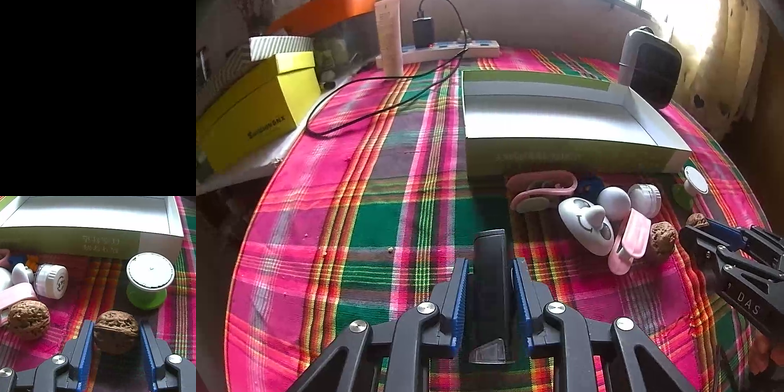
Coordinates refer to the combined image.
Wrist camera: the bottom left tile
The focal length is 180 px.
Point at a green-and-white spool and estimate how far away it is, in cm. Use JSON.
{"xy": [149, 280], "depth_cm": 11.8}
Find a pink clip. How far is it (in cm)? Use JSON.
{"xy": [8, 302], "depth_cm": 11.7}
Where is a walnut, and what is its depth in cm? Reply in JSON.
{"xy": [115, 332], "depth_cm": 10.5}
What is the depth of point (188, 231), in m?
0.203
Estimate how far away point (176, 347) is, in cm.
11.7
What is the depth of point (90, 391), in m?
0.100
